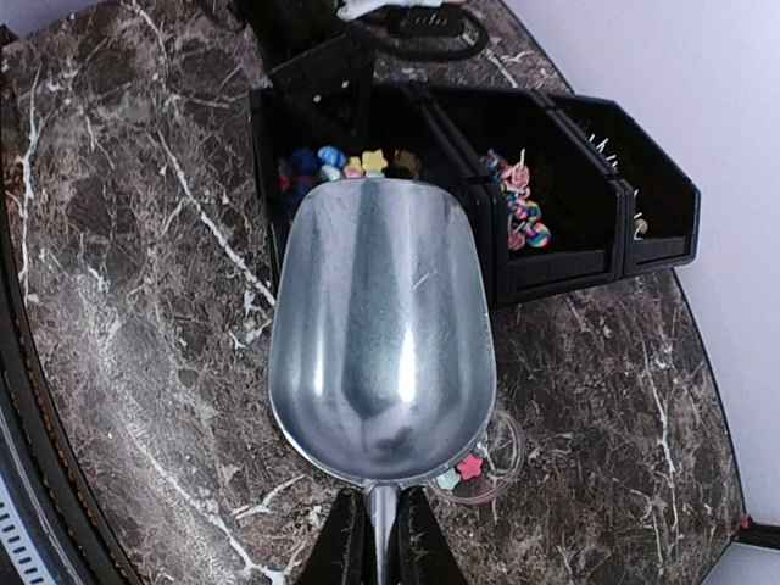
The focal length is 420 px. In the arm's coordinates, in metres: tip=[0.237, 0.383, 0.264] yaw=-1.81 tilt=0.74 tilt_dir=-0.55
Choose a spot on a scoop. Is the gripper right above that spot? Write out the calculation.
Scoop: at (383, 365)
Spot straight below the gripper: (379, 505)
Error right in the image ≈ 0.001 m
Error up in the image ≈ 0.035 m
Image right, in the arm's axes = (cos(yaw), sin(yaw)) = (cos(-1.81), sin(-1.81)) = (-0.237, -0.972)
Image up, in the arm's axes = (-sin(yaw), cos(yaw)) = (0.972, -0.237)
Move = error right × image right + error up × image up = 0.001 × (-0.237, -0.972) + 0.035 × (0.972, -0.237) = (0.034, -0.009) m
Goal = tip + move = (0.237, 0.383) + (0.034, -0.009) = (0.271, 0.374) m
Length of the move = √(0.034² + (-0.009)²) = 0.035 m
Lined up (within 0.02 m)? 0.035 ≥ 0.02, so no
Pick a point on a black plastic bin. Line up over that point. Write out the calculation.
Black plastic bin: at (667, 201)
Spot straight below the gripper: (379, 505)
Error right in the image ≈ 0.312 m
Error up in the image ≈ 0.189 m
Image right, in the arm's axes = (cos(yaw), sin(yaw)) = (cos(-1.81), sin(-1.81)) = (-0.237, -0.972)
Image up, in the arm's axes = (-sin(yaw), cos(yaw)) = (0.972, -0.237)
Move = error right × image right + error up × image up = 0.312 × (-0.237, -0.972) + 0.189 × (0.972, -0.237) = (0.110, -0.348) m
Goal = tip + move = (0.237, 0.383) + (0.110, -0.348) = (0.347, 0.035) m
Length of the move = √(0.110² + (-0.348)²) = 0.365 m
Lined up to begin with (within 0.02 m)? 0.365 ≥ 0.02, so no
